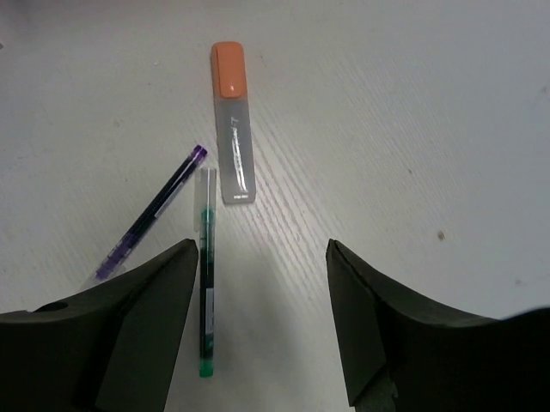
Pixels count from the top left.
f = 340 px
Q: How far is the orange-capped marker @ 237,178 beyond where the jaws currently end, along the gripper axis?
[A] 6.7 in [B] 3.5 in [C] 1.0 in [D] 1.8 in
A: B
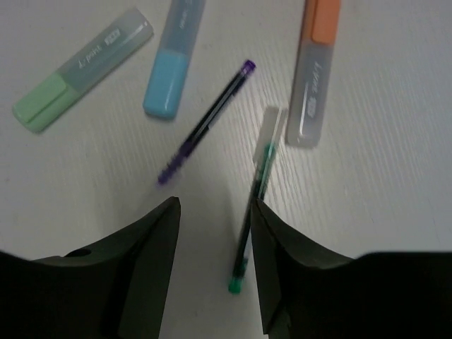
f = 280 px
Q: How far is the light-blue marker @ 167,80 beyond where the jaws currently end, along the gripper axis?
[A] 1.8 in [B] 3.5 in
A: B
